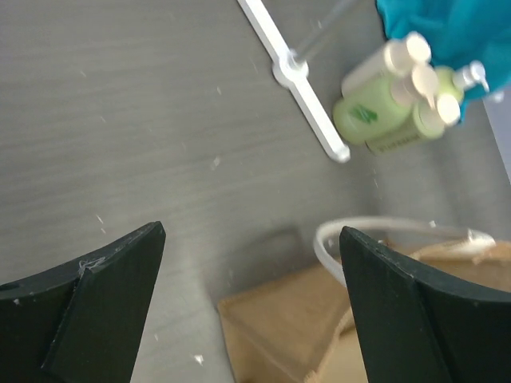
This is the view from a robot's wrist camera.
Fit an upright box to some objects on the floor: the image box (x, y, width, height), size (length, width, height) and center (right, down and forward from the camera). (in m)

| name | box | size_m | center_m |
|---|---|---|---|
| green pump bottle | [333, 64, 105, 80] | [0.067, 0.062, 0.180] | [0.194, -0.133, 0.503] |

